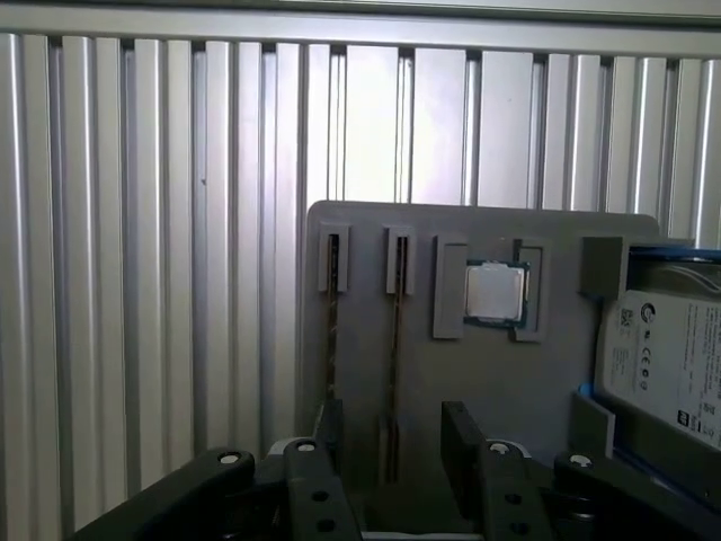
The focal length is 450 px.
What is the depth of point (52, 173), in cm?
25.3
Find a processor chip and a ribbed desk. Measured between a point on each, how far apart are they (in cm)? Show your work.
Processor chip: pixel (496, 293), depth ~ 24.8 cm
Ribbed desk: pixel (136, 283), depth ~ 25.9 cm
Gap across the image ~ 20.7 cm
Depth gap = 25.9 - 24.8 = 1.1 cm
Straight-line distance = sqrt(gap across the image**2 + depth gap**2) = sqrt(20.7**2 + 1.1**2) = 20.7 cm
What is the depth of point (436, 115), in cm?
25.6
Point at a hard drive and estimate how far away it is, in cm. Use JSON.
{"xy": [665, 361], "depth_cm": 20.4}
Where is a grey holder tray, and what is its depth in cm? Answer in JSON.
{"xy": [363, 339], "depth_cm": 25.6}
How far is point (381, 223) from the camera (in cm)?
25.2
